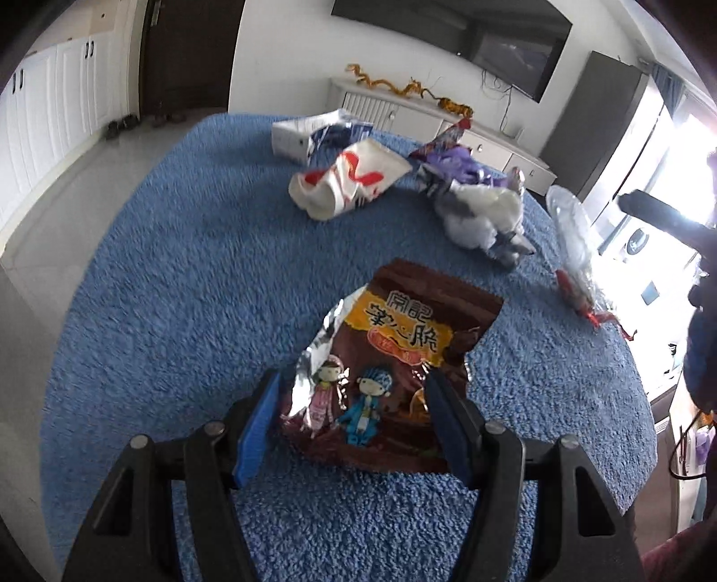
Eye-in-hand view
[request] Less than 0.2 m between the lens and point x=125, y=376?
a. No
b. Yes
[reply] b. Yes
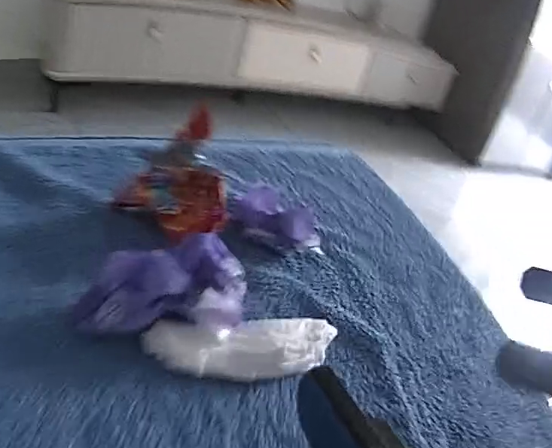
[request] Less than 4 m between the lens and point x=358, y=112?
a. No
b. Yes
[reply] b. Yes
